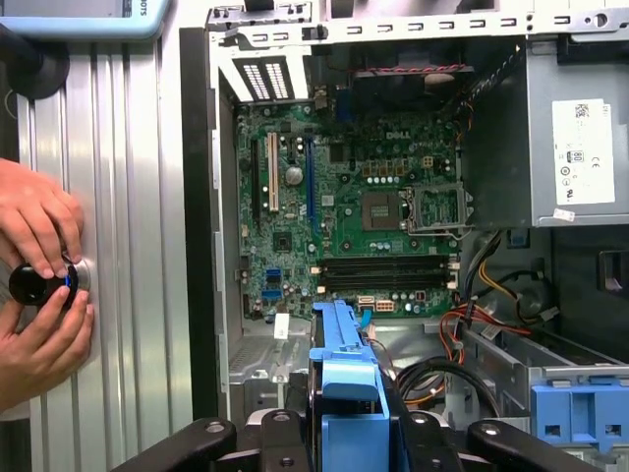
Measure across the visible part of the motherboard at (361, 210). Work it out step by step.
True size ≈ 24.4 cm
Endpoints: (240, 212), (466, 209)
Apparent size = √((466 - 240)² + (212 - 209)²) = 226 px
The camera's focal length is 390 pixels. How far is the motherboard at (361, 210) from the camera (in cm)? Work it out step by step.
Depth = focal length × true size / apparent size = 390 × 24.4 / 226 = 42.1 cm
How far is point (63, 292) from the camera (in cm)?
42.6
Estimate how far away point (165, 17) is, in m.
0.443
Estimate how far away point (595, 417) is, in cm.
27.7
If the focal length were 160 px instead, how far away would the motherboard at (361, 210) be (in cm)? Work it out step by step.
Depth = focal length × true size / apparent size = 160 × 24.4 / 226 = 17.3 cm
